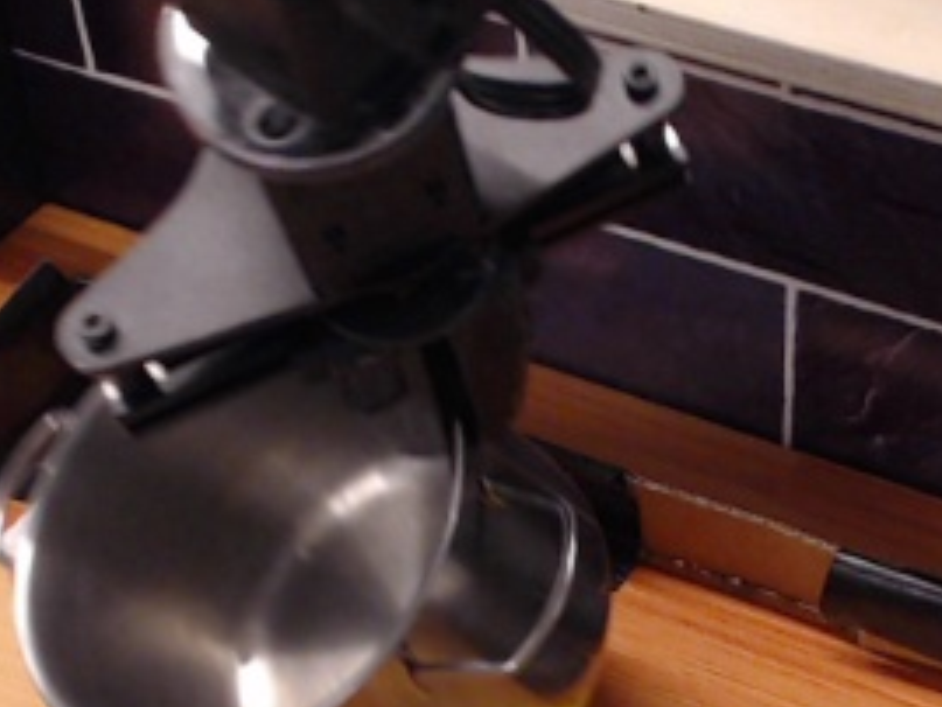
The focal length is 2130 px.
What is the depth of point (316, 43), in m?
0.256
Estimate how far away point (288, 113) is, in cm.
27.8
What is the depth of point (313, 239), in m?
0.305
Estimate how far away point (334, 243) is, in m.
0.308
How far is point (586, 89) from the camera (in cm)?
32.9
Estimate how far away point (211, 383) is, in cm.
34.1
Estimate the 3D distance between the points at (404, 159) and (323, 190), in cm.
1.9
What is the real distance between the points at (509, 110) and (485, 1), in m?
0.061
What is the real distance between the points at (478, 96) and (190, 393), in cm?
6.6
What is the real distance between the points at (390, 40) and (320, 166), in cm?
2.7
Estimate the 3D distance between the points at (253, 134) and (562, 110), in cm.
6.5
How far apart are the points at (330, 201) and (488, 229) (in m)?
0.033
